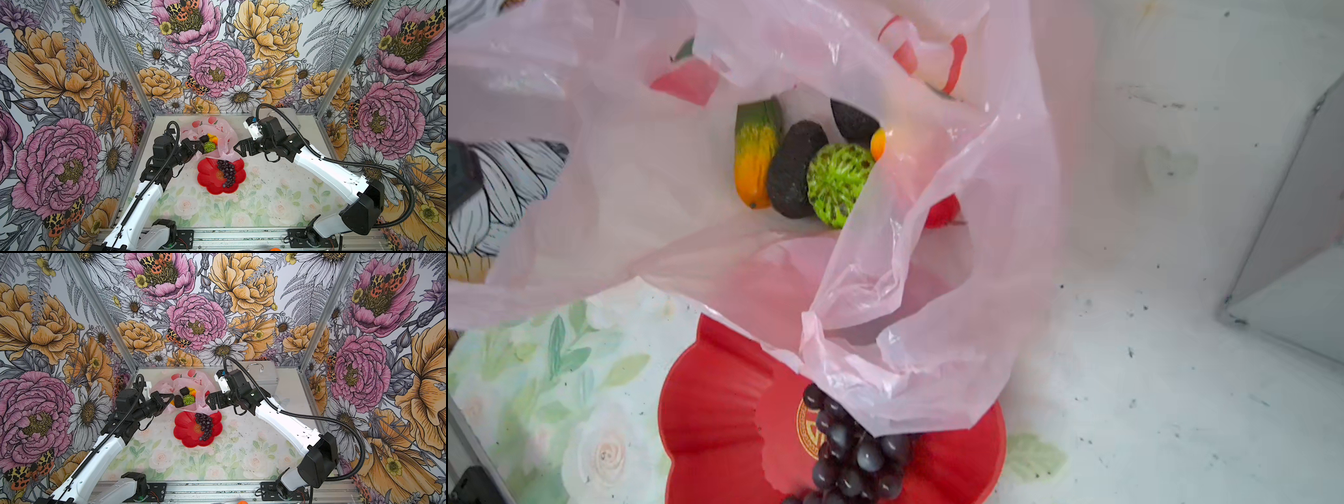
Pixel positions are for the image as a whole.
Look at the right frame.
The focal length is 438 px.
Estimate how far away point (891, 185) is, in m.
0.271
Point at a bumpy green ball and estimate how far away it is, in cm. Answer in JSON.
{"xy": [838, 183], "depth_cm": 34.1}
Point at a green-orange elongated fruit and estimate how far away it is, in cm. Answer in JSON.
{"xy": [756, 155], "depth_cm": 39.8}
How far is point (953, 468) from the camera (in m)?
0.283
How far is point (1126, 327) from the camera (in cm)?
29.6
